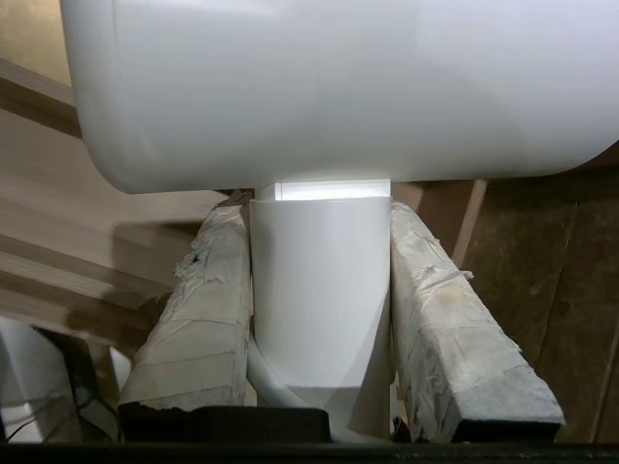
[INFO] point (71, 373) depth estimate: 20.5in
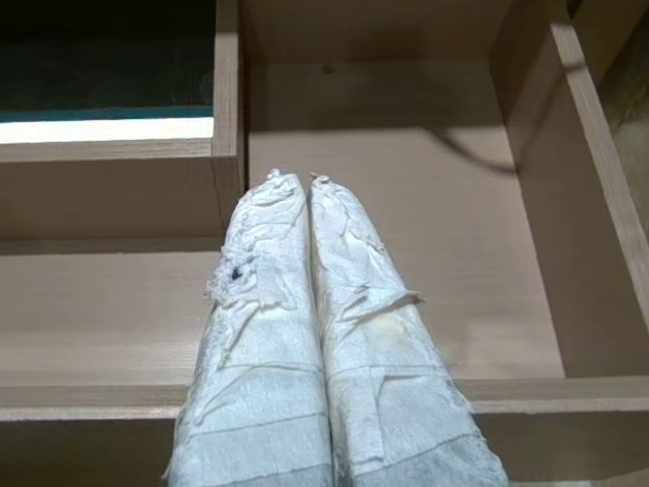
[INFO] point (162, 324) depth estimate: 19.5in
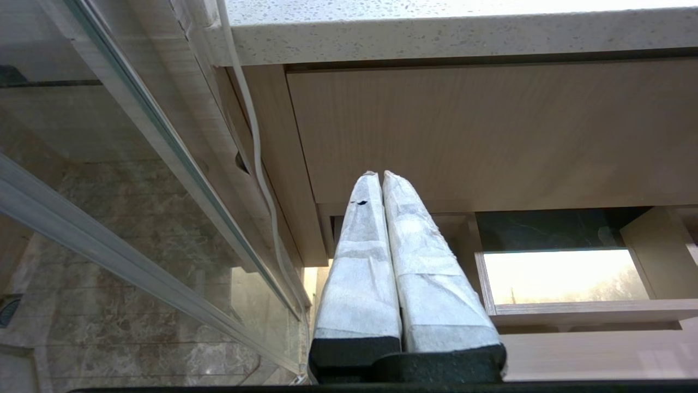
[INFO] point (308, 307) depth estimate: 36.9in
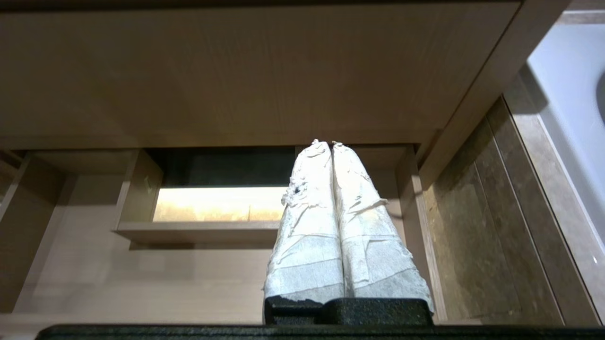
[INFO] point (35, 116) depth estimate: 22.4in
